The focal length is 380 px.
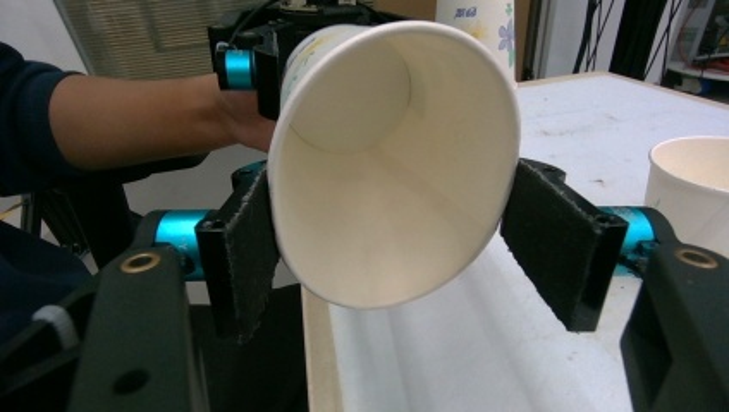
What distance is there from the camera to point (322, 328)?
229 mm

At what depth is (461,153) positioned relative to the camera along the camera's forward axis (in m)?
0.117

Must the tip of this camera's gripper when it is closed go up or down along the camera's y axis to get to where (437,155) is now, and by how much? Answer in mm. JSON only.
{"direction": "up", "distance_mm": 24}

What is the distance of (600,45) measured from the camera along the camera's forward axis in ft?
5.258

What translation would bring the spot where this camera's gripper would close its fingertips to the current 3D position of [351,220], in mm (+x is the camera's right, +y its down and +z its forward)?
(-13, -1, 14)

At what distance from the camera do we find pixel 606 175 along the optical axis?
0.346m

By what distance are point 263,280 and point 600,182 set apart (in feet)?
1.138

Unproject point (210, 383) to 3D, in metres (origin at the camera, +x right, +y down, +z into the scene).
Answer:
(-0.135, 0.157, 0.327)

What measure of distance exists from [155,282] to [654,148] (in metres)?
0.255

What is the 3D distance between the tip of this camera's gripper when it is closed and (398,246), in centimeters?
1.0

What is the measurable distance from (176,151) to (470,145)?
301 mm

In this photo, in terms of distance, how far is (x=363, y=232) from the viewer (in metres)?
0.123

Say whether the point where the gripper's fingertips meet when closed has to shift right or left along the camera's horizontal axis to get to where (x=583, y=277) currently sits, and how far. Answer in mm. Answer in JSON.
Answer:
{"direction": "right", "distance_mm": 37}

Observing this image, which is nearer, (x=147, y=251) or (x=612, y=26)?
(x=147, y=251)

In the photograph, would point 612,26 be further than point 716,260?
Yes

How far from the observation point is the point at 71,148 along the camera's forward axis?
1.070ft

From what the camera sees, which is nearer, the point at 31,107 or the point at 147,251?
the point at 147,251

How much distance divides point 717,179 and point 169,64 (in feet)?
7.279

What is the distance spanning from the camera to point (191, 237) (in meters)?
0.081

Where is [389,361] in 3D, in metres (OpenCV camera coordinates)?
(0.014, 0.086, 0.205)

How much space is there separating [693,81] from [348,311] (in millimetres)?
2915

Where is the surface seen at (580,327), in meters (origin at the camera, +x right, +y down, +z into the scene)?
(0.048, 0.027, 0.083)

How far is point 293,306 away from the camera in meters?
0.395

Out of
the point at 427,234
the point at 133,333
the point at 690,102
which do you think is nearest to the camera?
the point at 133,333

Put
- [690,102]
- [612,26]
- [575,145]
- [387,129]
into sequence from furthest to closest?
[612,26]
[690,102]
[575,145]
[387,129]

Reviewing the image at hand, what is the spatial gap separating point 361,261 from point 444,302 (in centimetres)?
14.3

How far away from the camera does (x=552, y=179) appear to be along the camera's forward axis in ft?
0.304
